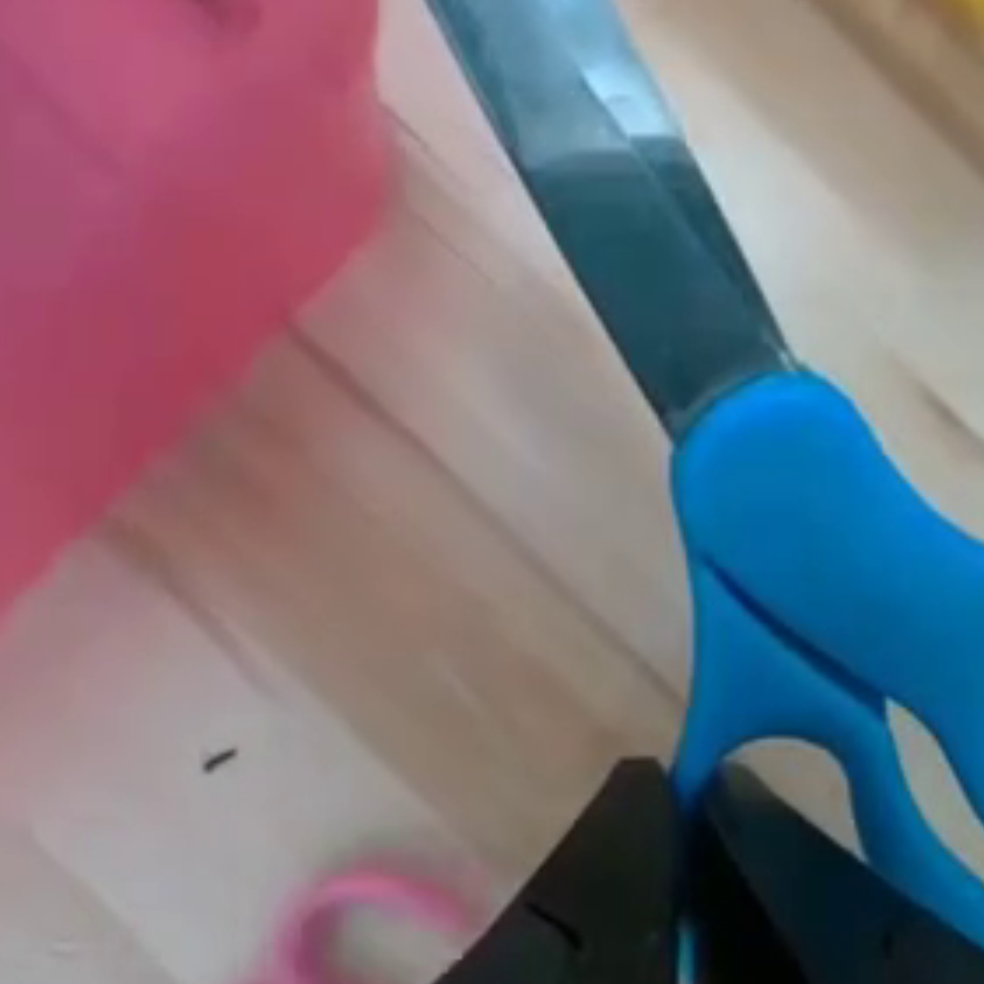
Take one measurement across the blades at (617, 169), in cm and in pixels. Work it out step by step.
Actual span: about 1.3 cm
Opposite edges: (540, 210), (682, 135)
Span in pixels = sqrt((682 - 540)^2 + (210 - 135)^2) = 161 px
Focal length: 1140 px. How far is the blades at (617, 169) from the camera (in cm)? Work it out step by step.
Depth = focal length * actual span / span in pixels = 1140 * 1.3 / 161 = 9.2 cm
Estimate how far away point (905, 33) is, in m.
0.150
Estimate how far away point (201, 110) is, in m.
0.152
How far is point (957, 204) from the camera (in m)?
0.151
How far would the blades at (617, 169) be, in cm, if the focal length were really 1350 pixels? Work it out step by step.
Depth = focal length * actual span / span in pixels = 1350 * 1.3 / 161 = 10.9 cm
